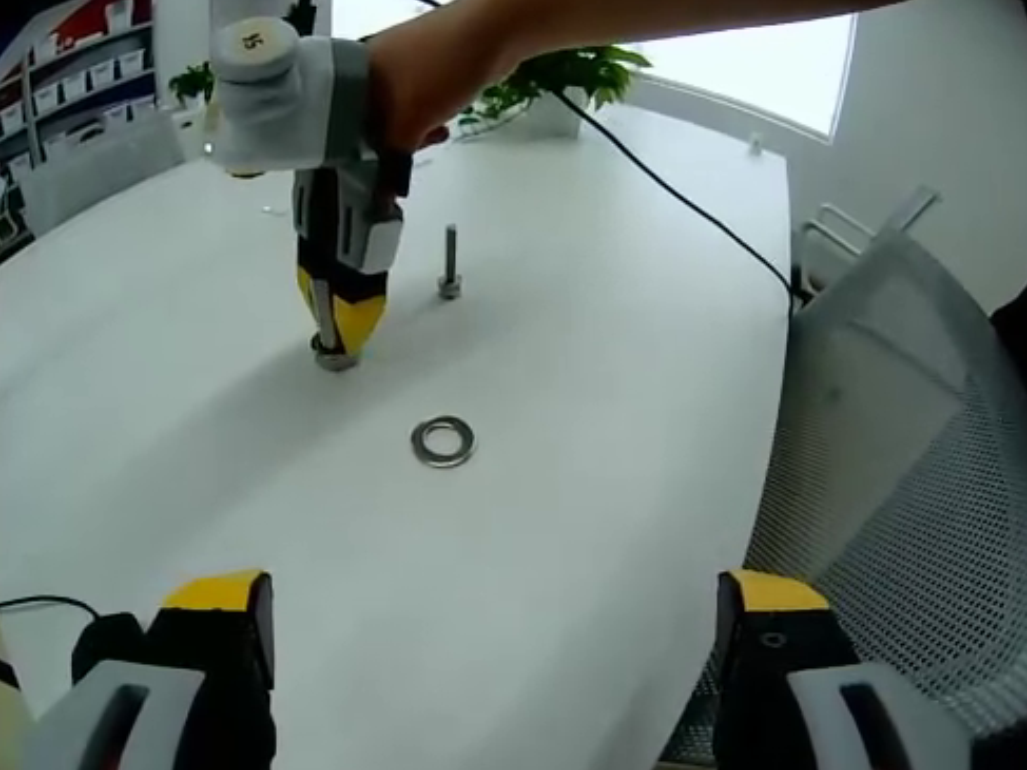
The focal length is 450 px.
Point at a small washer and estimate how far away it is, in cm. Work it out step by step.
Pixel: (446, 422)
Edges: (412, 441), (475, 441)
Span in pixels = 475 - 412 = 63 px
Physical span: about 3.5 cm
Depth = focal length * physical span / span in pixels = 450 * 3.5 / 63 = 25.0 cm
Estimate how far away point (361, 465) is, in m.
0.232
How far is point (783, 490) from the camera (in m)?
0.232
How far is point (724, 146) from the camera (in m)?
1.234
